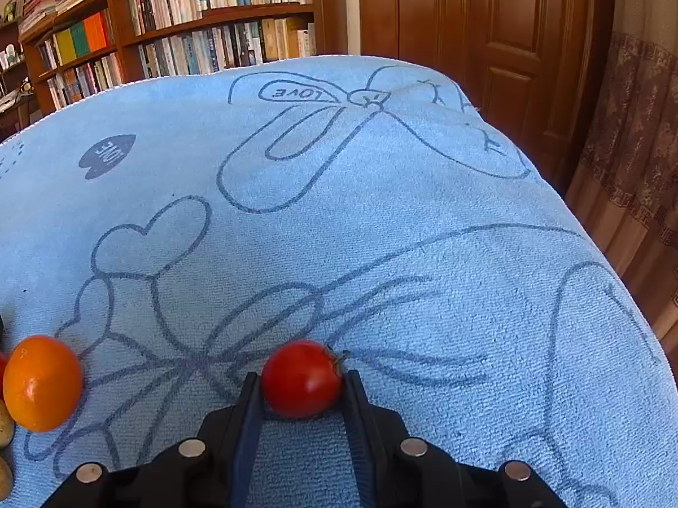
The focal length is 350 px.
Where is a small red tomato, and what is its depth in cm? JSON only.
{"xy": [300, 378], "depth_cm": 10.7}
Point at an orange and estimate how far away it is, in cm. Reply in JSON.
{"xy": [43, 375], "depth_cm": 10.4}
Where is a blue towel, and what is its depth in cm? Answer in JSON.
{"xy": [178, 228], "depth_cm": 18.8}
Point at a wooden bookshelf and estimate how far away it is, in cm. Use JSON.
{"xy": [326, 9], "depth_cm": 75.8}
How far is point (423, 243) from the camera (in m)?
0.17
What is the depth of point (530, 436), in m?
0.10
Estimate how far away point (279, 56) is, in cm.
91.5
